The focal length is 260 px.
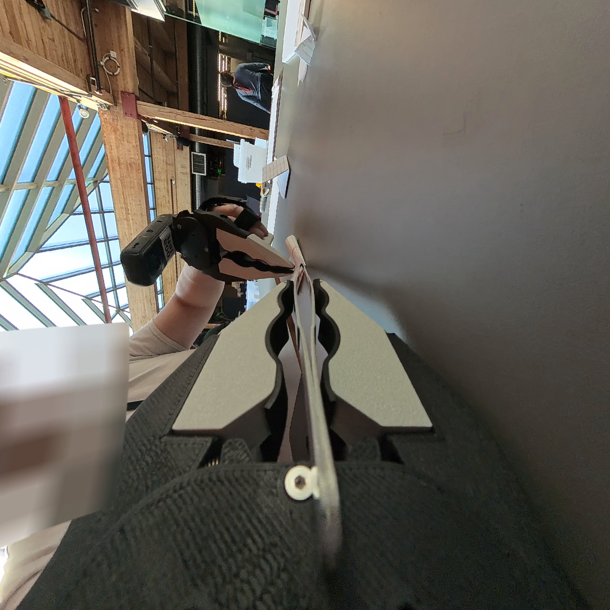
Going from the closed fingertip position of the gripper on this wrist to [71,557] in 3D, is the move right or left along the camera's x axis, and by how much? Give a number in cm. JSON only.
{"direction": "left", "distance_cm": 3.9}

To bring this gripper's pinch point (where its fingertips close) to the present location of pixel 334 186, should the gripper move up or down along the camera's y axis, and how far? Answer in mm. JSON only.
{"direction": "up", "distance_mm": 80}

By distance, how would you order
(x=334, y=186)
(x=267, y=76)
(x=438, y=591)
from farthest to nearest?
(x=267, y=76) > (x=334, y=186) > (x=438, y=591)

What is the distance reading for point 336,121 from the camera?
0.660 feet

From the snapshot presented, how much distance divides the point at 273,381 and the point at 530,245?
0.076 m

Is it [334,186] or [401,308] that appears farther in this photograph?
[334,186]

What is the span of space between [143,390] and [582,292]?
53.8 cm

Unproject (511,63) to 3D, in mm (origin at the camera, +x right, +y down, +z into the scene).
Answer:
(57, -66, 70)

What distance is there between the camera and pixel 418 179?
105 millimetres

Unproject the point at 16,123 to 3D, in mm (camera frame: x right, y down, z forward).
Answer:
(-4615, -2895, 4088)

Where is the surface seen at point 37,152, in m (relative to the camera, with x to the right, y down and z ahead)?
(-5.008, -2.869, 4.799)

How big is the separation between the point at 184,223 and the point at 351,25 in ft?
0.806

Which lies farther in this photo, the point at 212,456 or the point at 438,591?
the point at 212,456

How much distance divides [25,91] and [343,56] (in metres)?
6.489

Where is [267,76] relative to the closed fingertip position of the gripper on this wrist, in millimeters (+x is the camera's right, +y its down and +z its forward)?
(-330, -2016, 2122)

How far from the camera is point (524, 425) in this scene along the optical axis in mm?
63

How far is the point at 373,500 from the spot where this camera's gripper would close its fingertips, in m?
0.117

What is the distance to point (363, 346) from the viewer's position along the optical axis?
8.9 centimetres

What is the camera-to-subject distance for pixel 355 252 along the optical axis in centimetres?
15.9

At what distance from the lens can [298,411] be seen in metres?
0.248

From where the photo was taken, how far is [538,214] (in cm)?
6.2

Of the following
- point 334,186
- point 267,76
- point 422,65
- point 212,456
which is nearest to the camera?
point 212,456

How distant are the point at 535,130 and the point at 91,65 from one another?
6.360 m

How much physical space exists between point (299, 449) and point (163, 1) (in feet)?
19.867

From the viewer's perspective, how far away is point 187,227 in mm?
315

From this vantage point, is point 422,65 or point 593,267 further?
point 422,65

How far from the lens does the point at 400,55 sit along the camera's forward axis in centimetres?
12.2
